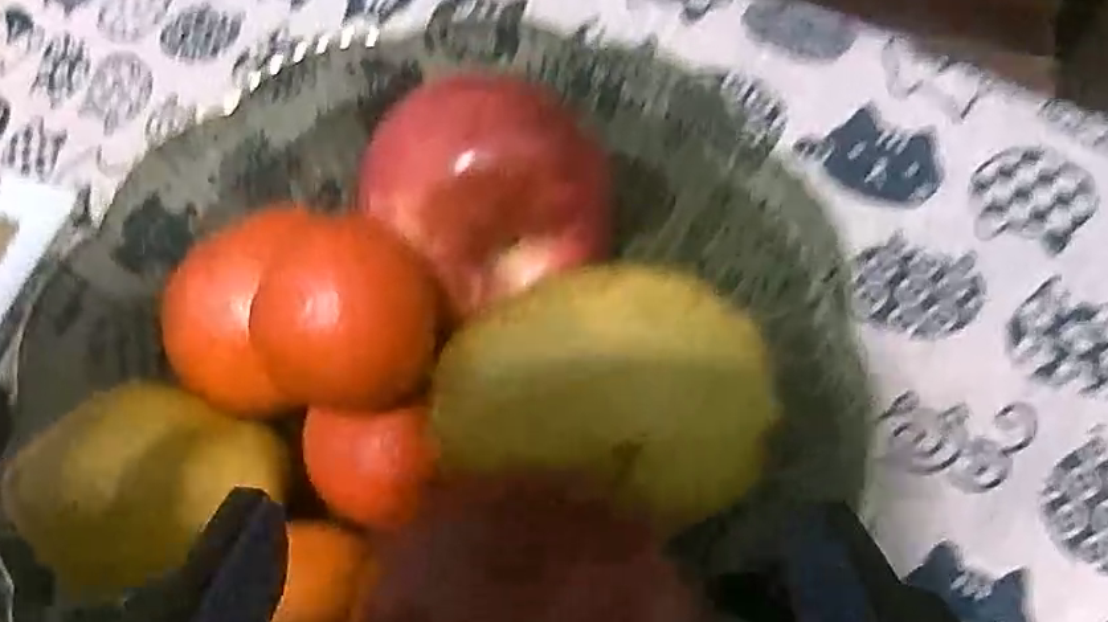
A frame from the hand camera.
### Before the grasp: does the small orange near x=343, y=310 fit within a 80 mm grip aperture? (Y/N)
Y

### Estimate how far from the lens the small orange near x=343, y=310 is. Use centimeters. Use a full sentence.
Along the camera's viewing axis, the small orange near x=343, y=310 is 17.1 cm out.

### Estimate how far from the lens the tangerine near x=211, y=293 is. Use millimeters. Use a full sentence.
The range from the camera to the tangerine near x=211, y=293 is 209 mm.

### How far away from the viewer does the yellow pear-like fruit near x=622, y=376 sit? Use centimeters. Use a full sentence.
The camera sees the yellow pear-like fruit near x=622, y=376 at a depth of 16.5 cm.

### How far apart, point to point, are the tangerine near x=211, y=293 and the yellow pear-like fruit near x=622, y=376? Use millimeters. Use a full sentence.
Going straight from the tangerine near x=211, y=293 to the yellow pear-like fruit near x=622, y=376 covers 115 mm.

